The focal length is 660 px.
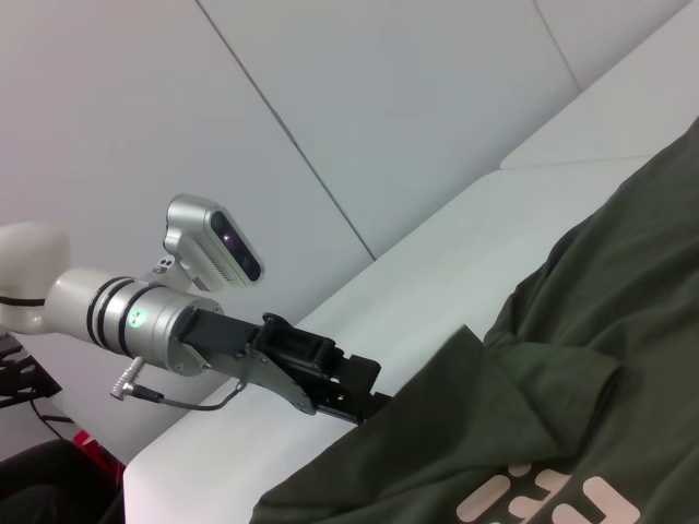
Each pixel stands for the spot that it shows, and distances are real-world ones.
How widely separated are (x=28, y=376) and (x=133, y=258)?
1.074 metres

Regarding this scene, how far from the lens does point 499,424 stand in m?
0.386

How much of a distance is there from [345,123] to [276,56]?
4.60 inches

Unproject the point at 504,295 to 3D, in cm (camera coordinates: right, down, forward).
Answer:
(12.6, 2.6, 56.2)

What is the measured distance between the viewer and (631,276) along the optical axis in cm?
44.7

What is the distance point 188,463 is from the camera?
2.157 feet

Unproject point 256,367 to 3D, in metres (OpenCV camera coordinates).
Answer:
(-0.068, 0.070, 0.449)

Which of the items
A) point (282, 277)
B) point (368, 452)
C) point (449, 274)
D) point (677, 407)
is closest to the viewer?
point (677, 407)

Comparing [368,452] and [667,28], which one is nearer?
[368,452]

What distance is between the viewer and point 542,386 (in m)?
0.389

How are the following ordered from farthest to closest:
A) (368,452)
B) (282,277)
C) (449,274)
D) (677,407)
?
1. (282,277)
2. (449,274)
3. (368,452)
4. (677,407)

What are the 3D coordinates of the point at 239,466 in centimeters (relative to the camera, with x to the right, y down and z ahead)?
(-10.3, 17.9, 58.8)

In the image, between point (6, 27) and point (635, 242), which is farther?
point (6, 27)

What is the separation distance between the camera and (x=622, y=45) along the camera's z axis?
3.177 ft

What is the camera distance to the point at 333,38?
0.824 metres

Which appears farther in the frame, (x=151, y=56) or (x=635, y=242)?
(x=151, y=56)

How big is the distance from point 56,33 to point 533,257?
0.553 meters

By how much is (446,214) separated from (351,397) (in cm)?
44.5

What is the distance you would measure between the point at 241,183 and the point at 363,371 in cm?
43.4

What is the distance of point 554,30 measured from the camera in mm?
928

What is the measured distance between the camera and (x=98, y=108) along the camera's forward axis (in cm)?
74.2

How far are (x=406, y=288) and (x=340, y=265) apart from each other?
0.574 feet

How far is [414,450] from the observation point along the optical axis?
0.414 meters
